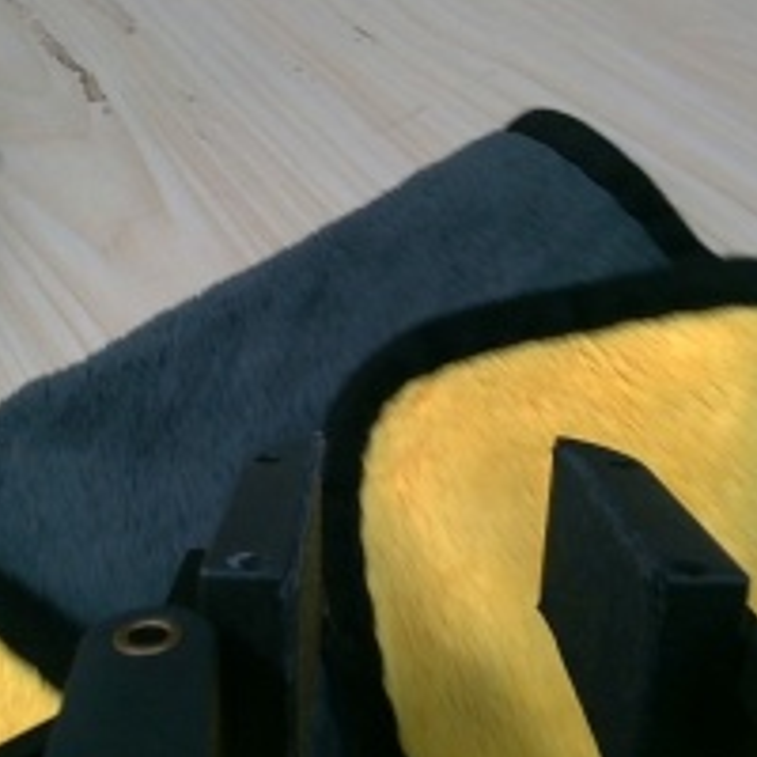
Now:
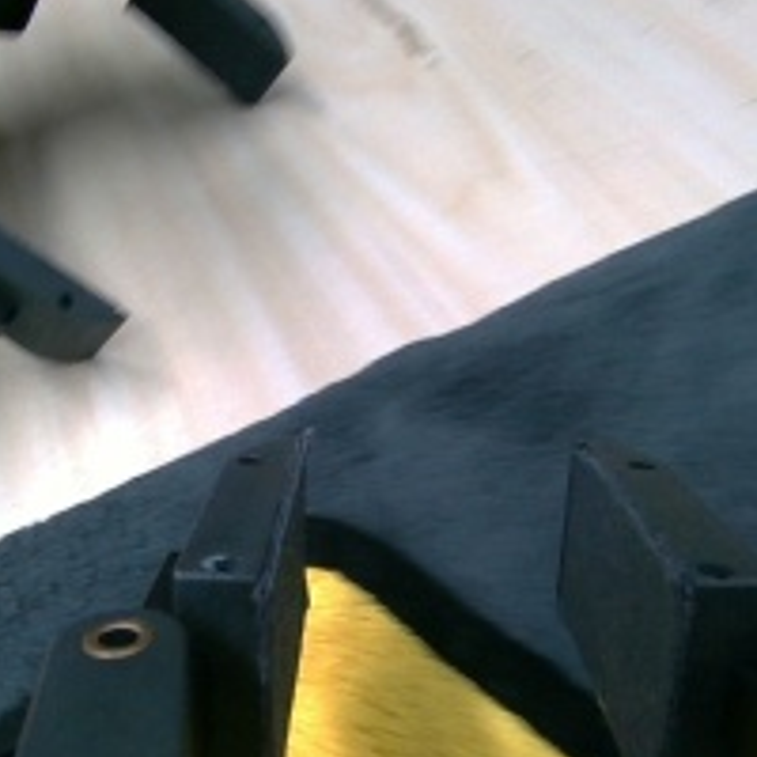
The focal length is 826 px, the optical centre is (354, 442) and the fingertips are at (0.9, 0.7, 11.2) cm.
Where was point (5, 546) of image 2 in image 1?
out of view
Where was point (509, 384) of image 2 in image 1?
[107, 409]
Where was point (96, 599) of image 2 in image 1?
out of view
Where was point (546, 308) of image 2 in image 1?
[145, 336]
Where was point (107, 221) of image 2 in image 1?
out of view
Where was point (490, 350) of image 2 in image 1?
[92, 379]
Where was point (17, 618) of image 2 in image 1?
out of view
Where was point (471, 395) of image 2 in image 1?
[79, 422]
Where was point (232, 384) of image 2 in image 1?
out of view
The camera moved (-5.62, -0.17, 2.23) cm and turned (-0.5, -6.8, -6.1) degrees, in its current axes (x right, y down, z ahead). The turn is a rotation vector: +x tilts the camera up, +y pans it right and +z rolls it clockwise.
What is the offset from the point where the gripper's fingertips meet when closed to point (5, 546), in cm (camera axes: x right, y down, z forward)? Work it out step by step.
In image 1: out of view, so can't triangulate
Estimated depth ≈ 14.3 cm
Right of the camera = (x − centre x) × depth ÷ focal length = (5 − 354) × 14.3 ÷ 826 = -6.0 cm
Down from the camera = (y − centre y) × depth ÷ focal length = (546 − 442) × 14.3 ÷ 826 = 1.8 cm
Offset = (right, down, depth) − fingertips = (-6.0, 1.8, 14.3) − (0.9, 0.7, 11.2) = (-6.9, 1.1, 3.1) cm
Between the fingers? no
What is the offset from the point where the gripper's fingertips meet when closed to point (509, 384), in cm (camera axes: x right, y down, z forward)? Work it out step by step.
In image 1: (107, 409)
Lens distortion: small
Corrected for the turn = (107, 409) rotated by (0.5, 6.8, 6.1) degrees = (215, 383)
Disparity in x = 215 − 509 = -294 px
Pixels from centre = 215 − 354 = -139 px
Depth = (focal length × move right − pixels from centre × move ahead) ÷ disparity = (826 × (-5.62) − (-139) × 2.23) ÷ (-294) = (-4642.12 − (-309.97)) ÷ (-294) = -4332.15 ÷ (-294) = 14.7 cm
Right of the camera = (x − centre x) × depth ÷ focal length = (509 − 354) × 14.7 ÷ 826 = 2.8 cm
Down from the camera = (y − centre y) × depth ÷ focal length = (384 − 442) × 14.7 ÷ 826 = -1.0 cm
Offset = (right, down, depth) − fingertips = (2.8, -1.0, 14.7) − (0.9, 0.7, 11.2) = (1.9, -1.7, 3.5) cm
Between the fingers? no
